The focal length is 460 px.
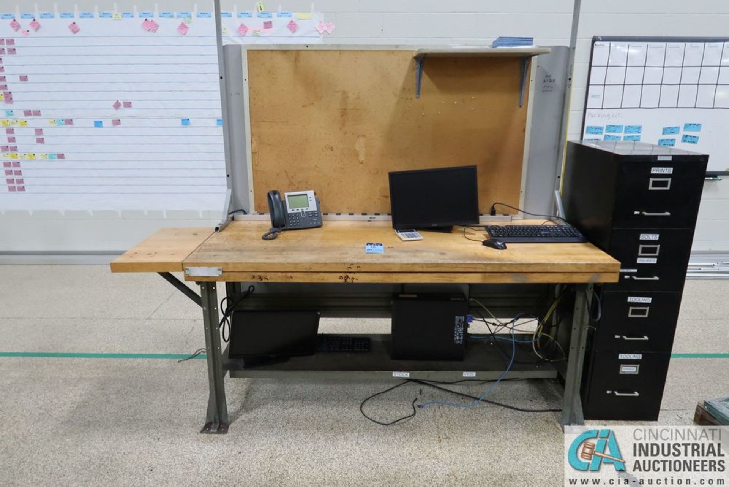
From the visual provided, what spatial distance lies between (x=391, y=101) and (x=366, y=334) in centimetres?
123

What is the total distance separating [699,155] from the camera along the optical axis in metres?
1.71

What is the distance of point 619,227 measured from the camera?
5.85ft

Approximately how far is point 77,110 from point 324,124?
2.58 metres

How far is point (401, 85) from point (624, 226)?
3.70 ft

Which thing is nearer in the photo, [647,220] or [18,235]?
[647,220]

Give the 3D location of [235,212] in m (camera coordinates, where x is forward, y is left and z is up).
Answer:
(2.30, 0.64, 0.15)

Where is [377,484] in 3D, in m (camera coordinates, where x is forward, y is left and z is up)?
(1.71, -0.05, -0.89)

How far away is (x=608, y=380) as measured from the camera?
1.98 meters

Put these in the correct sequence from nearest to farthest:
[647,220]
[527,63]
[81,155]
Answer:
[647,220]
[527,63]
[81,155]

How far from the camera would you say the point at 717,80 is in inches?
135

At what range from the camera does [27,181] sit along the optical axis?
151 inches

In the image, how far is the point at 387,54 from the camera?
2125 millimetres

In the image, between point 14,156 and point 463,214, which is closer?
point 463,214

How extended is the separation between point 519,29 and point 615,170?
2116 mm

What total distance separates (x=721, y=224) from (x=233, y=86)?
3904mm

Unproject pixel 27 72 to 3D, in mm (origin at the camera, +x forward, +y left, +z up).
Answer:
(3613, 2619, 1328)

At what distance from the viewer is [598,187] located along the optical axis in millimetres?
1882

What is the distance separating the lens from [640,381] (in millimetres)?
1974

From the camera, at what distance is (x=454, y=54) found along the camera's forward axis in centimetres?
203

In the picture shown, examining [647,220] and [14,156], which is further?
[14,156]

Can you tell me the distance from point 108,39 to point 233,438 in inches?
124

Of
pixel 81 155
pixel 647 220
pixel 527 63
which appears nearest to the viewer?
pixel 647 220
